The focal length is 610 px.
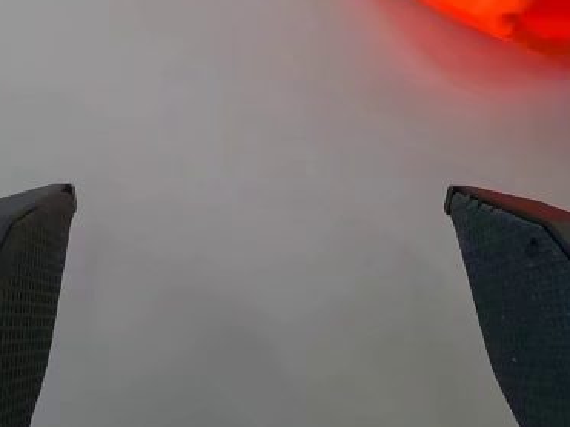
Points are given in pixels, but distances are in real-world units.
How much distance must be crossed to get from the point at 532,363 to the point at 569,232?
0.017 metres

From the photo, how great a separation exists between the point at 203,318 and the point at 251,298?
0.036ft

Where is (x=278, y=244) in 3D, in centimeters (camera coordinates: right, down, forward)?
(-0.2, 0.6, 12.2)

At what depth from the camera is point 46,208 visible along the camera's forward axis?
84 mm

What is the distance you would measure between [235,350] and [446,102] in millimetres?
93

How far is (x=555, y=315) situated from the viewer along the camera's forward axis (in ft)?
0.255

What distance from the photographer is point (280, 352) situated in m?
0.107

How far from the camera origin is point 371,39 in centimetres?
18.2

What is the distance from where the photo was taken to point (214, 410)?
97mm

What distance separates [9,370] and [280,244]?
2.44 inches

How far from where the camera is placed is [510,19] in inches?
6.57

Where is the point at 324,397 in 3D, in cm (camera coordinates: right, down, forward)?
(0.6, 2.9, 10.2)

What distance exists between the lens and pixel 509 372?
8.8 cm

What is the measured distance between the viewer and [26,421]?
7.5 centimetres

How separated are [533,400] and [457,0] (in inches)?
5.06

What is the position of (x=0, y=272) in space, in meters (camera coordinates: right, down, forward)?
(-0.033, 0.007, 0.068)

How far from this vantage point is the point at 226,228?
124 millimetres
